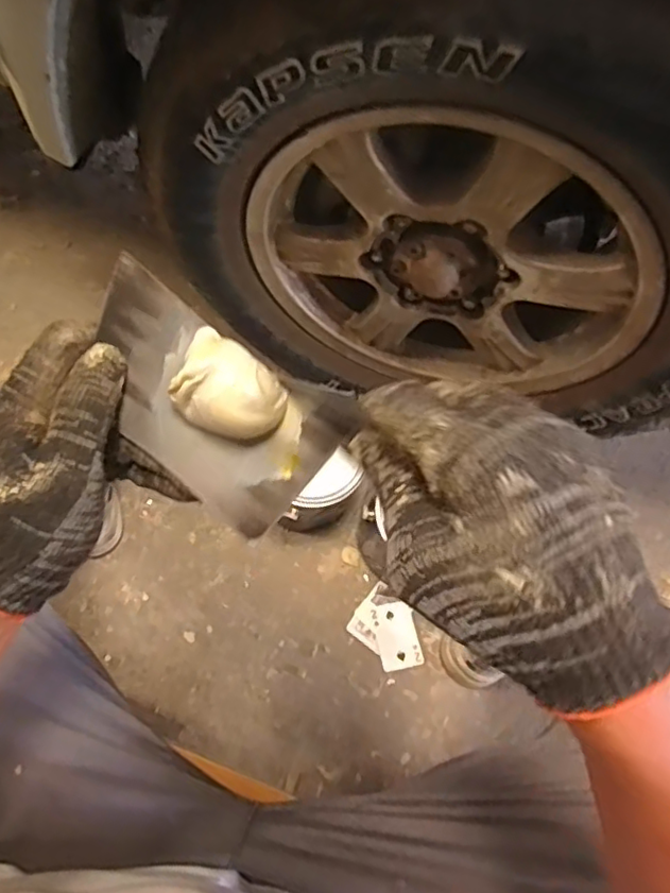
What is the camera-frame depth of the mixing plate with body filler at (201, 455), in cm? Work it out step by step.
Edges: (110, 277), (355, 433)
Physical size parallel to the image plane ≈ 13.2 cm
Apparent size = √((355 - 110)² + (433 - 277)²) = 290 px
Focal length ≈ 640 px
Depth = focal length · physical size / apparent size = 640 · 13.2 / 290 = 29.1 cm
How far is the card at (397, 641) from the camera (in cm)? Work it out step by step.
Edges: (395, 601), (395, 672)
Physical size parallel to the image plane ≈ 9.8 cm
Apparent size = 672 - 601 = 71 px
Depth = focal length · physical size / apparent size = 640 · 9.8 / 71 = 88.3 cm
